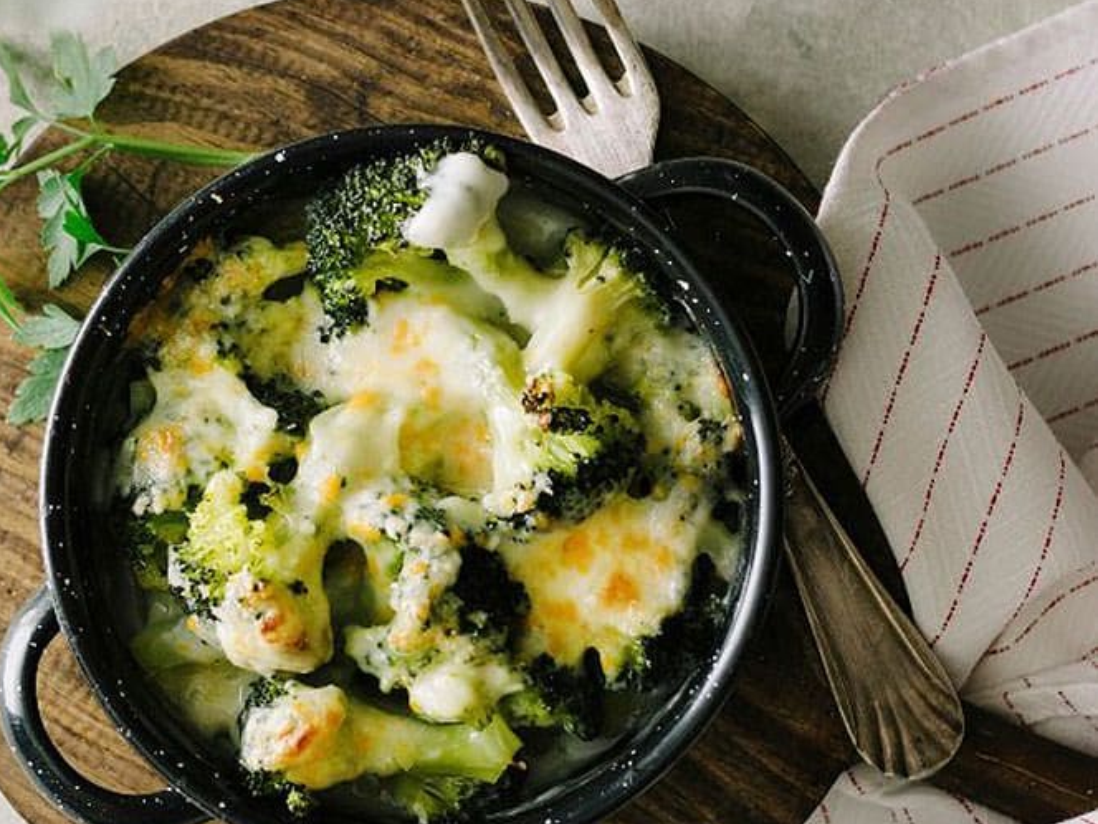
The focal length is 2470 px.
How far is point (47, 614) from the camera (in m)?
0.464
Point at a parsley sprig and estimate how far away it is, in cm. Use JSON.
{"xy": [4, 161], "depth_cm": 48.8}
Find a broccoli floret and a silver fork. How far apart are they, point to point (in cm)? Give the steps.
Broccoli floret: pixel (359, 742), depth ≈ 45.9 cm
Silver fork: pixel (614, 146), depth ≈ 47.9 cm
Gap in the image plane ≈ 12.3 cm
Depth gap = 47.9 - 45.9 = 2.0 cm
Distance = √(gap in the image plane² + depth gap²) = √(12.3² + 2.0²) = 12.5 cm
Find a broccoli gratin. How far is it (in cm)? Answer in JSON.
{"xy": [424, 490], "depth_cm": 45.3}
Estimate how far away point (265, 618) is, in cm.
44.3
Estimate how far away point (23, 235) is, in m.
0.487
